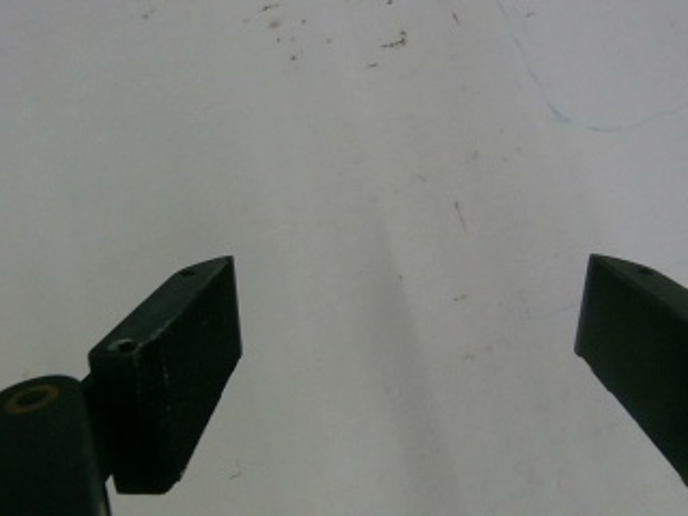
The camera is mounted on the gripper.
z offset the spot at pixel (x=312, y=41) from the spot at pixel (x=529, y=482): 3.9 cm.
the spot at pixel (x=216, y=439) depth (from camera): 21.3 cm.
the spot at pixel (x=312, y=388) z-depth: 21.5 cm.
